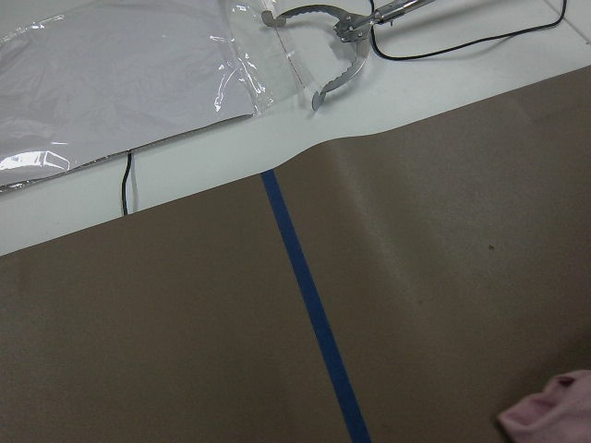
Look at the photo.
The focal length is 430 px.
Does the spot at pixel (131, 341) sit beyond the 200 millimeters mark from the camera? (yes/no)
yes
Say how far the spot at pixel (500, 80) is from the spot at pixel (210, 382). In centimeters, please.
44.7 centimeters
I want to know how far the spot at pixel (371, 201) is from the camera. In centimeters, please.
30.6 centimeters
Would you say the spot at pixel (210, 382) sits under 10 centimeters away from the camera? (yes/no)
no
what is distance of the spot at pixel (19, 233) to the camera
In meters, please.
0.455 meters
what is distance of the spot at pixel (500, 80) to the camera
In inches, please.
19.2 inches
